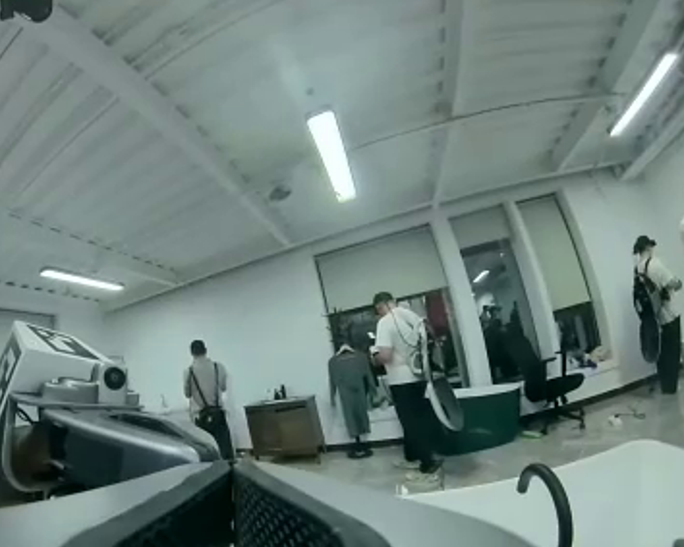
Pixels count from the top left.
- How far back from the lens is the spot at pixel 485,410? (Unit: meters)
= 2.602
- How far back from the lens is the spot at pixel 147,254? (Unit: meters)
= 3.075
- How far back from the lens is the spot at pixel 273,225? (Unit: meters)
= 3.051
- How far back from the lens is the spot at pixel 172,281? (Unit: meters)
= 3.667
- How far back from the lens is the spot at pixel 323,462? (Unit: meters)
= 2.765
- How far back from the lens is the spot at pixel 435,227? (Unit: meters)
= 3.791
